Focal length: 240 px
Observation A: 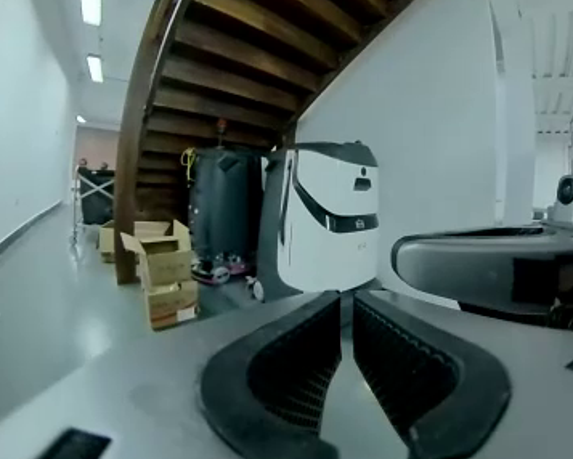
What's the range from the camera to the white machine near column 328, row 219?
approximately 1.27 metres
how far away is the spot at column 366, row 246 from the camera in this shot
approximately 1.39 metres
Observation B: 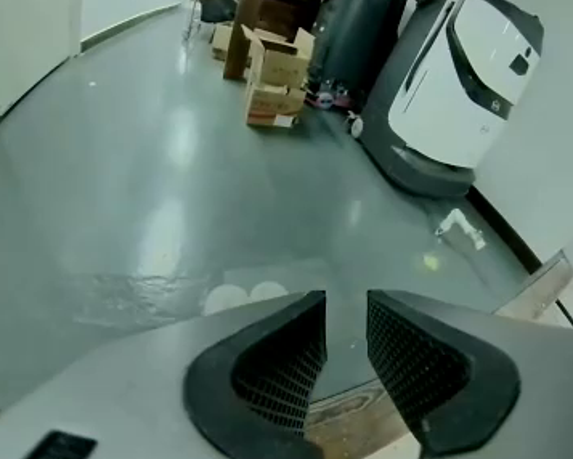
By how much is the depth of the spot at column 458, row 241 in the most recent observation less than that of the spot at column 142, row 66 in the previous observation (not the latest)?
0.39 metres
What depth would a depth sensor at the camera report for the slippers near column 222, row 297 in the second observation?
approximately 0.68 metres
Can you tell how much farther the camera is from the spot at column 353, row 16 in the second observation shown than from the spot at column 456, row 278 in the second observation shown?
approximately 0.27 metres
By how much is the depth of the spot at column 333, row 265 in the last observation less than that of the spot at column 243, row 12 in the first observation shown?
0.28 metres
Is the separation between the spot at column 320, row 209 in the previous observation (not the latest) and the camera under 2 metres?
yep
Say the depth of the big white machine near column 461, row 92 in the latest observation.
approximately 0.75 metres
